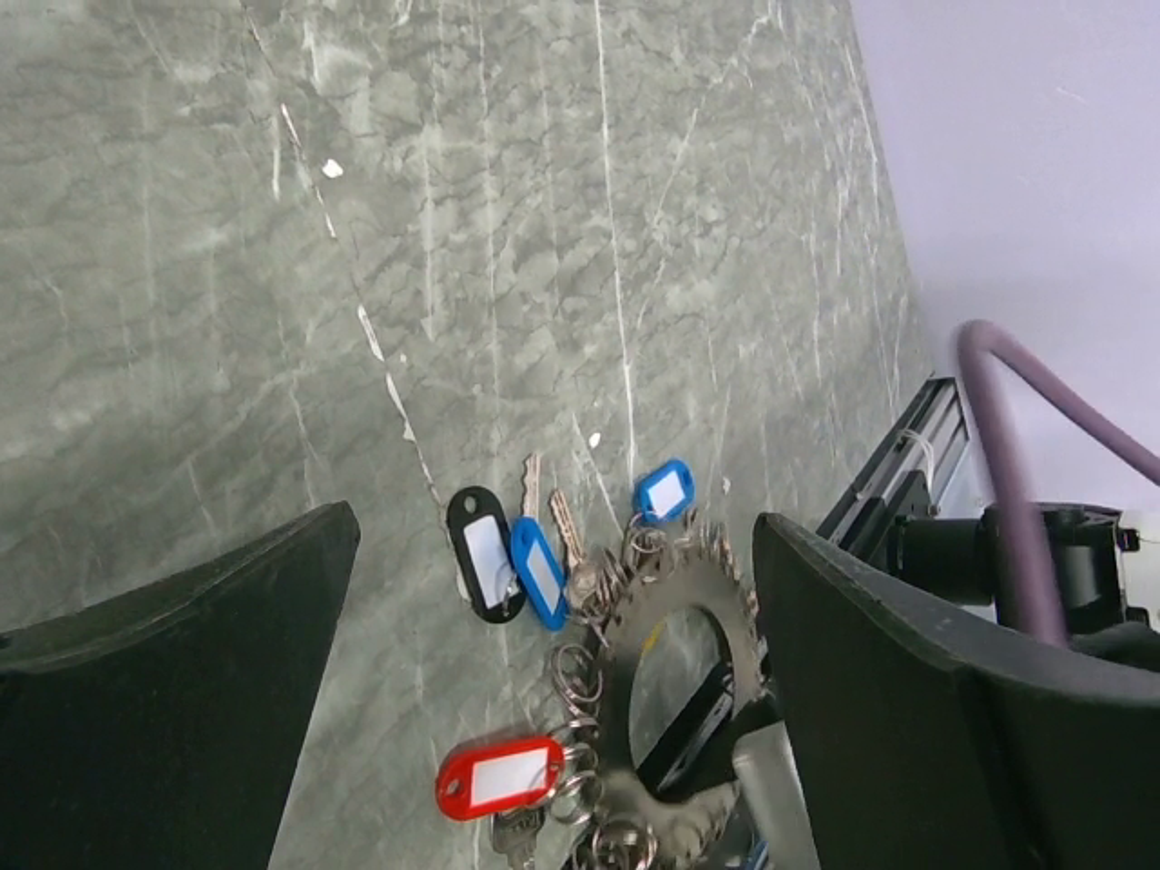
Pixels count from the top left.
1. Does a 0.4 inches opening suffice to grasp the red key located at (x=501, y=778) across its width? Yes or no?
no
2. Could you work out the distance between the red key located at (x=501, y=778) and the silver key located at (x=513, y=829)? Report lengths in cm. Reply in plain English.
A straight line from the red key located at (x=501, y=778) to the silver key located at (x=513, y=829) would be 2.5 centimeters long.
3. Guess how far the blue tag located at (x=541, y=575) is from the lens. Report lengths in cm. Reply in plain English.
The camera sees the blue tag located at (x=541, y=575) at a depth of 25.7 centimeters.
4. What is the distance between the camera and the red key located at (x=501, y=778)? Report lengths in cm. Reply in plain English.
From the lens, the red key located at (x=501, y=778) is about 23.5 centimeters away.
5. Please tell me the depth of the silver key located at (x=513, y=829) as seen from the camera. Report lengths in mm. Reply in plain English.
Along the camera's viewing axis, the silver key located at (x=513, y=829) is 245 millimeters out.
